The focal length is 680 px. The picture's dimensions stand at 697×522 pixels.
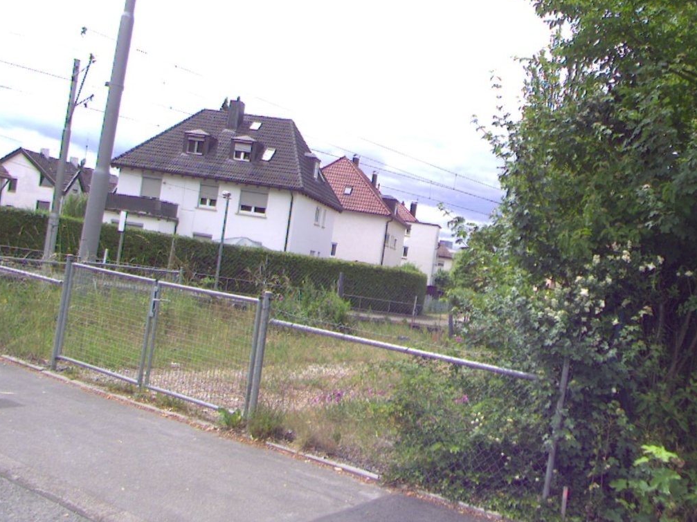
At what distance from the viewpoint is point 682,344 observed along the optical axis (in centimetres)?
448

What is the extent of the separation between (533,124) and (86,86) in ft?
51.7

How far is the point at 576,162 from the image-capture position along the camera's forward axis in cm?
523

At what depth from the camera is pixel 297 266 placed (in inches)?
1260

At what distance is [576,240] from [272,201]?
37588mm

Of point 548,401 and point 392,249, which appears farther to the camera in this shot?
point 392,249

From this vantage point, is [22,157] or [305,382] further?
[22,157]

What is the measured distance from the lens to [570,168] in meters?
5.56

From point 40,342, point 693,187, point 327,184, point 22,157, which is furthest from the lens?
point 22,157

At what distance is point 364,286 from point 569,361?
29.5 m

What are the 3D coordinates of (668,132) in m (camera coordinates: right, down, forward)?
(1.85, -0.72, 3.80)

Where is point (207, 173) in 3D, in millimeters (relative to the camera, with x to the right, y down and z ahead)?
(-8219, -4995, 41969)

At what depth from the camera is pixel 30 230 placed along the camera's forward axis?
87.6 ft

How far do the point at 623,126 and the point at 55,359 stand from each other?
20.2 ft

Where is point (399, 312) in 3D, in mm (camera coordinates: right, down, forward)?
(2695, 2610, 35253)

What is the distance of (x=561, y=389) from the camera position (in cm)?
427

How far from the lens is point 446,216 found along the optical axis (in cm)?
513

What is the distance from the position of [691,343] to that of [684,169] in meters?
1.58

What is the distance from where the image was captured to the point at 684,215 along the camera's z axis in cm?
416

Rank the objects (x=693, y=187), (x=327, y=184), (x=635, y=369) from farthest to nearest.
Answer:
(x=327, y=184) > (x=635, y=369) > (x=693, y=187)

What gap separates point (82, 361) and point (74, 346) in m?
0.46

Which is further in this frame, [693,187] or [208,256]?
[208,256]

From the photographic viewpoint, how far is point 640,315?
448 cm
